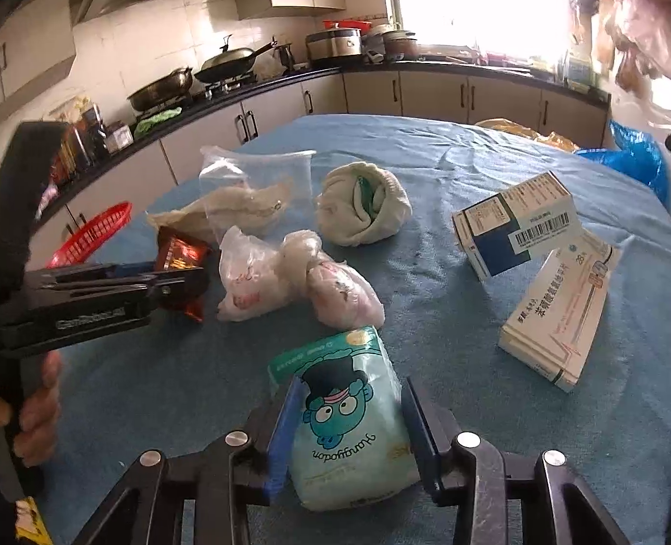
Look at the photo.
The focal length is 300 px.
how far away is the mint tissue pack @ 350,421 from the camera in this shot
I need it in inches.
about 3.9 in
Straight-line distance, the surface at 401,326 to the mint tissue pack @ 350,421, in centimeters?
about 7.2 cm
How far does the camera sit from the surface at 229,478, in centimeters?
about 5.7 cm
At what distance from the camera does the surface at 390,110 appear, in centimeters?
about 148.6 cm
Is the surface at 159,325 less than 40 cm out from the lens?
yep
